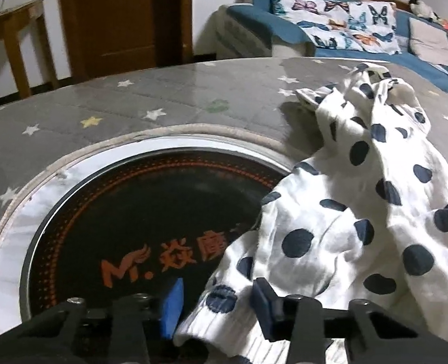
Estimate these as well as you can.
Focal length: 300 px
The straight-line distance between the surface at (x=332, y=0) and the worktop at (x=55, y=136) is 228 centimeters.
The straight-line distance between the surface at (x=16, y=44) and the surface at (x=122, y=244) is 132 centimeters.
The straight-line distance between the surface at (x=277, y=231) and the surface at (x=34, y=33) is 216 centimeters.
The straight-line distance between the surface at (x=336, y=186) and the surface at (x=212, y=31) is 210 centimeters.
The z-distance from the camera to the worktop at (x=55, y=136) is 30 centimeters.
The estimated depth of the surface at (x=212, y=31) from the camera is 201 centimeters.
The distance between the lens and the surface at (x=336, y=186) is 24 centimeters.
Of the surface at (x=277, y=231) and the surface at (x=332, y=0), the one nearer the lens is the surface at (x=277, y=231).
